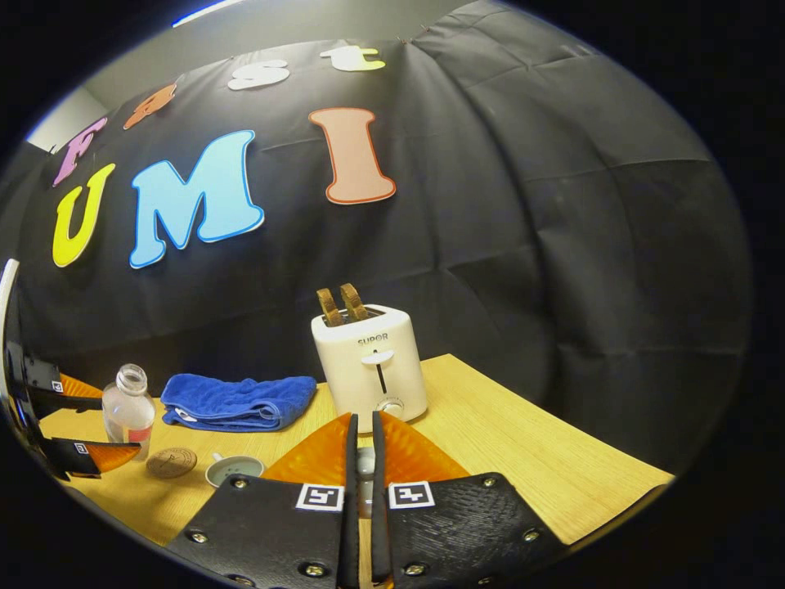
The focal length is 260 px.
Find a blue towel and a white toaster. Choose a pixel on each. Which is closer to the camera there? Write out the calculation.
Blue towel: pixel (213, 406), depth ≈ 38.1 cm
White toaster: pixel (365, 348), depth ≈ 27.9 cm
Compare the depths: 27.9 < 38.1
Closer to the camera: white toaster
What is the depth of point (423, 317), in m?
0.549
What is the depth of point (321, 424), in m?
0.342
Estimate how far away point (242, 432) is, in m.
0.325
